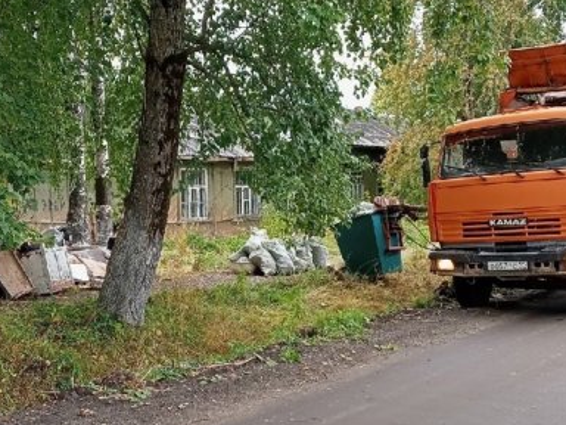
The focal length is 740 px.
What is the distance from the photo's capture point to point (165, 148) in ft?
26.9

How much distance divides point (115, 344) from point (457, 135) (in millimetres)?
5631

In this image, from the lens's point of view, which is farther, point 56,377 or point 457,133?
point 457,133

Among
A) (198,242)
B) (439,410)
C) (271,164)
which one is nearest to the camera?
(439,410)

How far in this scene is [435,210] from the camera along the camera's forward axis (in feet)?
34.1

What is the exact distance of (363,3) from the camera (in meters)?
7.59

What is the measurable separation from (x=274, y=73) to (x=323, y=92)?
563 mm

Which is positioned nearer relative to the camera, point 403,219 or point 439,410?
point 439,410

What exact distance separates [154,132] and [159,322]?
2.18 meters

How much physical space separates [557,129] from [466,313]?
2.82 meters

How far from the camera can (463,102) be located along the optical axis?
15374mm

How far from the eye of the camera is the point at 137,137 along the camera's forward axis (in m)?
9.08

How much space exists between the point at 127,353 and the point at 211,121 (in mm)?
3146

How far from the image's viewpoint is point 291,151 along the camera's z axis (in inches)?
301

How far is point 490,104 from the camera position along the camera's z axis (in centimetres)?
1749

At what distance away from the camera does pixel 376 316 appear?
10.2m

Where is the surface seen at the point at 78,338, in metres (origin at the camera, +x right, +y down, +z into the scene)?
(-2.13, 1.31, 7.65)

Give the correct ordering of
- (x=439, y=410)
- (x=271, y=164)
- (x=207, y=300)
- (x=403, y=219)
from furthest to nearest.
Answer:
(x=403, y=219)
(x=207, y=300)
(x=271, y=164)
(x=439, y=410)

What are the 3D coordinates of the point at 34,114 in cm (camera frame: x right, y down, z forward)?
(-243, -96, 711)

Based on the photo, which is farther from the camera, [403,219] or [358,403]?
[403,219]

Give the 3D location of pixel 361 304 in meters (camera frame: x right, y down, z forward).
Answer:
(1.14, 1.34, 10.77)

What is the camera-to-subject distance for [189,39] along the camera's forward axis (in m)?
8.30

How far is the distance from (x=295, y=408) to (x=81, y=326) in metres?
3.02
